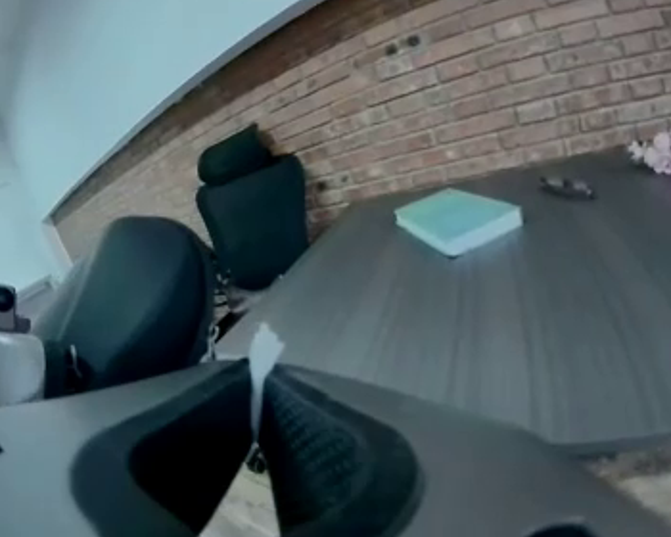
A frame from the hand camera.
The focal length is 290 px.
Question: Please report the distance between the lens and the spot at (526, 204). (Unit: centimeters) Answer in a sentence.
Answer: Looking through the camera, the spot at (526, 204) is about 59.7 centimeters away.

Question: Is the spot at (365, 351) or is the spot at (478, 110) the farther one from the camera? Answer in a sentence.
Answer: Between the spot at (478, 110) and the spot at (365, 351), the one that lies farther from the camera is the spot at (478, 110).

Question: If I drew a straight line from the spot at (478, 110) to the spot at (365, 351), how long would it be? (Unit: centimeters) Answer in a sentence.
Answer: The spot at (478, 110) and the spot at (365, 351) sit about 75.7 centimeters from each other.

Question: How far away from the viewer does the spot at (434, 221) sit? (Unit: centimeters) Answer in a sentence.
Answer: From the viewpoint of this photo, the spot at (434, 221) is 61.1 centimeters away.

Question: From the spot at (526, 204), how far is the spot at (424, 29)? (Unit: centimeters) Answer in a sentence.
Answer: Taking depth into account, the spot at (526, 204) and the spot at (424, 29) are 55.4 centimeters apart.

